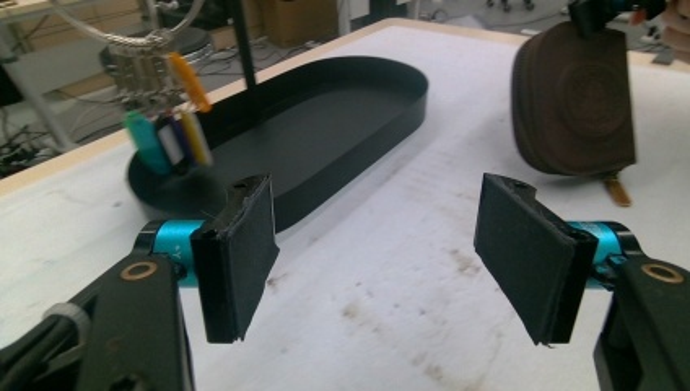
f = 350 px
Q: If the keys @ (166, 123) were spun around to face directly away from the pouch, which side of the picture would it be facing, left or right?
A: Left.
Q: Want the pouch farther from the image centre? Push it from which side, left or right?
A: Left.
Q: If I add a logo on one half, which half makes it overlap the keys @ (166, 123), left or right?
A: Left.
